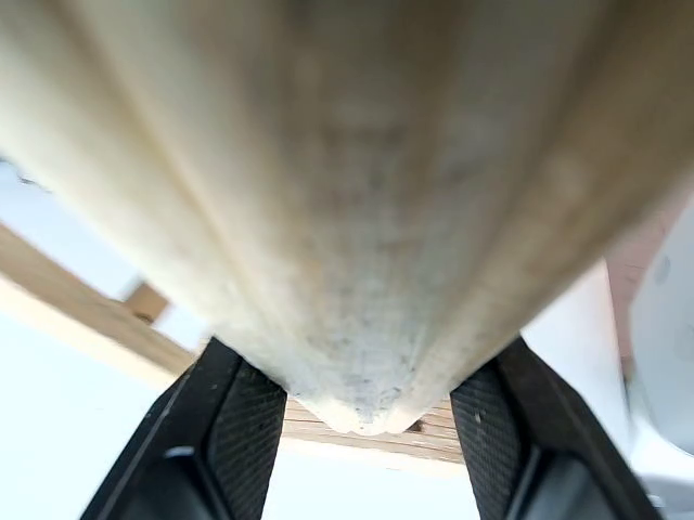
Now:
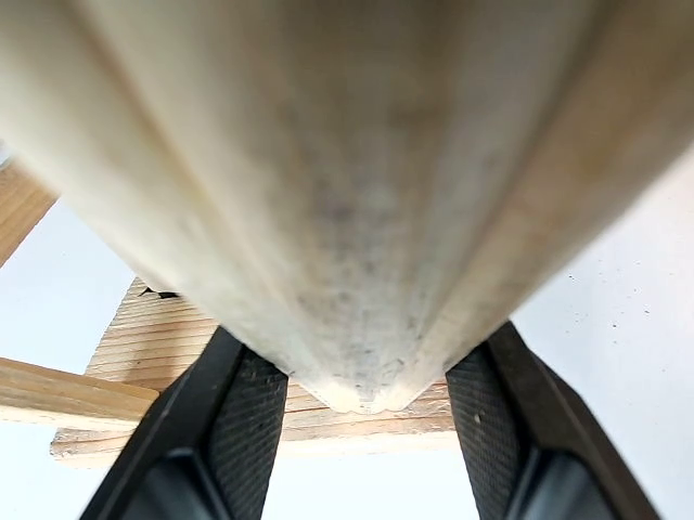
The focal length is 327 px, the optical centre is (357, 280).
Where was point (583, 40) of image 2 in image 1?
on the gripper
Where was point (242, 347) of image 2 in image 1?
on the gripper
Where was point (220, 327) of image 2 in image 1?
on the gripper
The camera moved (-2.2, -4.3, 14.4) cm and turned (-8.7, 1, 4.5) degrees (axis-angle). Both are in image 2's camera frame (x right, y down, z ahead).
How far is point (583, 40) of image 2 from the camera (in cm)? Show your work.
In image 1: it moves with the camera, so can't triangulate
Depth by eye ≈ 3.1 cm
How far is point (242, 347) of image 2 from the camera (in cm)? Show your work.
In image 1: it moves with the camera, so can't triangulate
Depth by eye ≈ 6.7 cm
